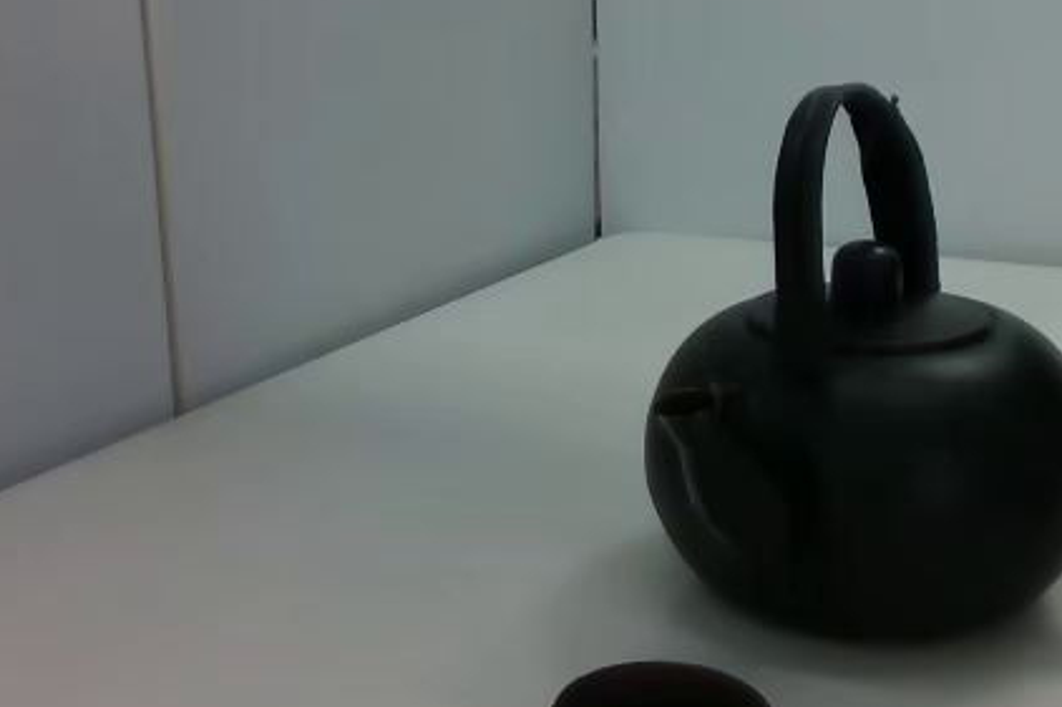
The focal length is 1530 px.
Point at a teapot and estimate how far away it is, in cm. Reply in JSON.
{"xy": [874, 444], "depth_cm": 41.2}
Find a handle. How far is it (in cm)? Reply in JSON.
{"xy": [889, 154], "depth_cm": 47.1}
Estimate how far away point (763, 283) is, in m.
0.867
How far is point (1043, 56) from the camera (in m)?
0.860
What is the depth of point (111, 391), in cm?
64.2
